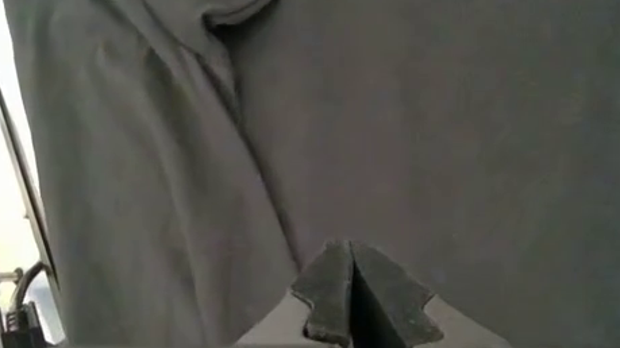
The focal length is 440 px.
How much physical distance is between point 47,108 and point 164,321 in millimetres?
153

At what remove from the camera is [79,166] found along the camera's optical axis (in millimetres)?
253

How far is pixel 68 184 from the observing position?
0.254 m

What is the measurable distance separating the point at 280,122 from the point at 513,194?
102mm

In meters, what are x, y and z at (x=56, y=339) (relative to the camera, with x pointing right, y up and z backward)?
(-0.140, -0.091, -0.235)

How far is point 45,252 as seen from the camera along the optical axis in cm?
26.0

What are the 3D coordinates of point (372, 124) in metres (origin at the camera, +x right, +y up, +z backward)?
(0.025, 0.020, -0.181)

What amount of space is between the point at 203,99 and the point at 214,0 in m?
0.050

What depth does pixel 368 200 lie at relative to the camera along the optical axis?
17.7 cm

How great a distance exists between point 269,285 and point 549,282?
0.108 m

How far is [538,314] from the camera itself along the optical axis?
0.145m

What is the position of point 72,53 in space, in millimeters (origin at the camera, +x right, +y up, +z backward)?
(-147, 74, -266)

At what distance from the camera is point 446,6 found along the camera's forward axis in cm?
17.5

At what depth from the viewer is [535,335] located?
144 mm

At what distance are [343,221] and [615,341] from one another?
9.8cm

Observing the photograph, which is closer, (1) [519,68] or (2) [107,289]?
(1) [519,68]

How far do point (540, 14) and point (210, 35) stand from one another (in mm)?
147

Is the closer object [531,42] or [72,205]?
[531,42]

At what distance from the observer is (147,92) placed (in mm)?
228

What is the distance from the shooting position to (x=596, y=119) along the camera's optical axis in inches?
5.74

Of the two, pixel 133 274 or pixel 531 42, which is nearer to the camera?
pixel 531 42
